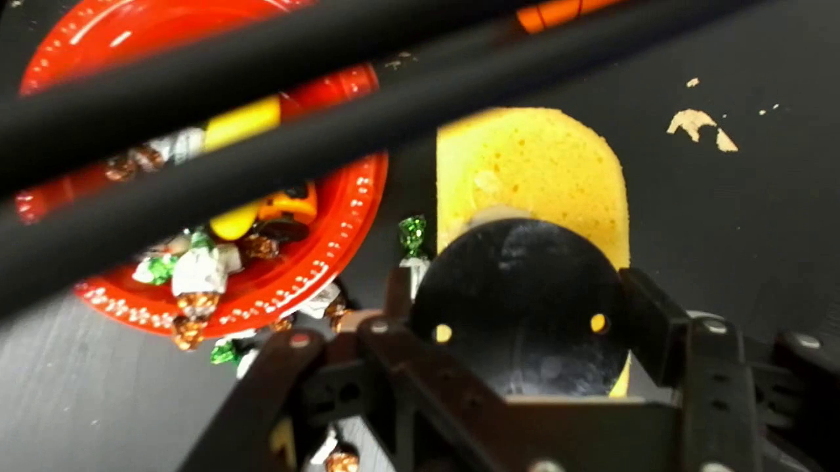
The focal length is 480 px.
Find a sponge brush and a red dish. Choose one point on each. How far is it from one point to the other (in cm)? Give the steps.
Sponge brush: pixel (538, 170), depth ≈ 16.8 cm
Red dish: pixel (354, 210), depth ≈ 21.7 cm
Gap in the image plane ≈ 7.2 cm
Depth gap = 21.7 - 16.8 = 4.9 cm
Total distance = sqrt(gap in the image plane^2 + depth gap^2) = sqrt(7.2^2 + 4.9^2) = 8.7 cm
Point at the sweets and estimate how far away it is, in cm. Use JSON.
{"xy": [413, 235], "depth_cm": 26.2}
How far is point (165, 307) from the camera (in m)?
0.22
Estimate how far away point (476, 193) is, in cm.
16.7
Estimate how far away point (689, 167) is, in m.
0.27
